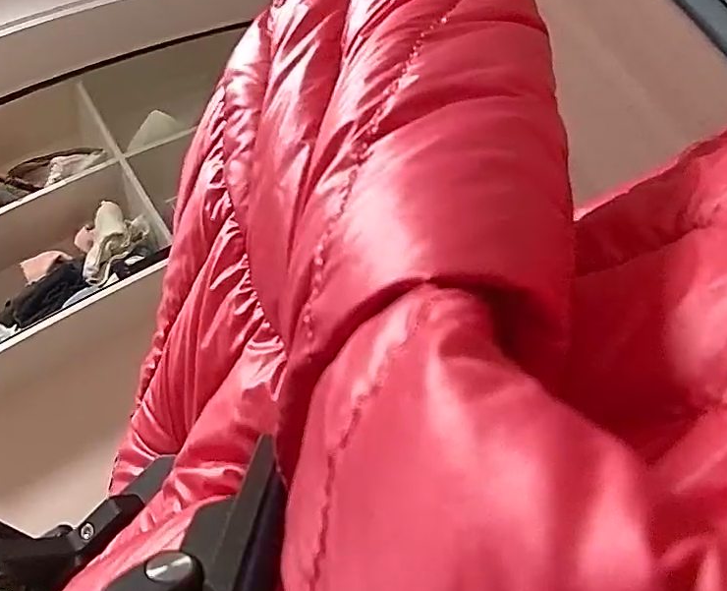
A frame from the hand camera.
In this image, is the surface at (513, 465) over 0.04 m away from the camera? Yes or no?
Yes.
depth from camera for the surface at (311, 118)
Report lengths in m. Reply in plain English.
The surface at (311, 118) has a depth from the camera of 0.13 m.
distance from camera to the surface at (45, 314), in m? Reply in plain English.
From the look of it, the surface at (45, 314) is 1.58 m from the camera.
